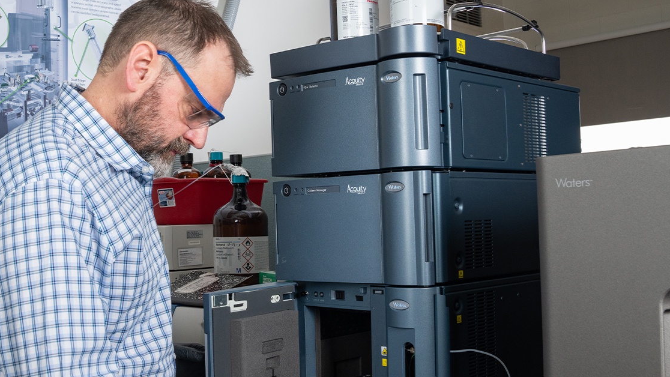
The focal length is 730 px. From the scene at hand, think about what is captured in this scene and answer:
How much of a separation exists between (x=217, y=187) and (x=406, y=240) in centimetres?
83

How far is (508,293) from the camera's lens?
1390 mm

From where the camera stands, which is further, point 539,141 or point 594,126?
point 594,126

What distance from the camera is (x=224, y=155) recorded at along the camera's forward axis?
2854 mm

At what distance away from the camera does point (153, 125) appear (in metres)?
1.04

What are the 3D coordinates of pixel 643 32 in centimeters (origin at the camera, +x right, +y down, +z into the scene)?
(158, -80, 400)

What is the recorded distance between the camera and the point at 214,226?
1810mm

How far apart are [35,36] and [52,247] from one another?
1.79m

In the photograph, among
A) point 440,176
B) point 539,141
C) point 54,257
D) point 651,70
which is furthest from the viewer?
point 651,70

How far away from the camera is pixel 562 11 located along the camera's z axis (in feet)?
13.9

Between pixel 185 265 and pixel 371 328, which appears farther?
pixel 185 265

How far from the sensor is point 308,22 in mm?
3347

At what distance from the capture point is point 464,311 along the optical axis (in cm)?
126

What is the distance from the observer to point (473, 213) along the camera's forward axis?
1287 millimetres

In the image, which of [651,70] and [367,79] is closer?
[367,79]

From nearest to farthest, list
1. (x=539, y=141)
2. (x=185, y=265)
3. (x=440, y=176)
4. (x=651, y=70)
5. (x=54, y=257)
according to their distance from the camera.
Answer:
(x=54, y=257), (x=440, y=176), (x=539, y=141), (x=185, y=265), (x=651, y=70)

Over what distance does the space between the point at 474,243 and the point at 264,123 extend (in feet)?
6.38

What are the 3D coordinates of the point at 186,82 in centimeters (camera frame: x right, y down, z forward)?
(-21, -15, 103)

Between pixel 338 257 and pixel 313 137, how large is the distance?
22cm

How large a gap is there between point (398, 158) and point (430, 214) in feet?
0.34

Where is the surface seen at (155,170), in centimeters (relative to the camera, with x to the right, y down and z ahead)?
(-27, -3, 109)

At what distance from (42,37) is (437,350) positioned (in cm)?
180

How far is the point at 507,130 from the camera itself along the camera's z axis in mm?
1365
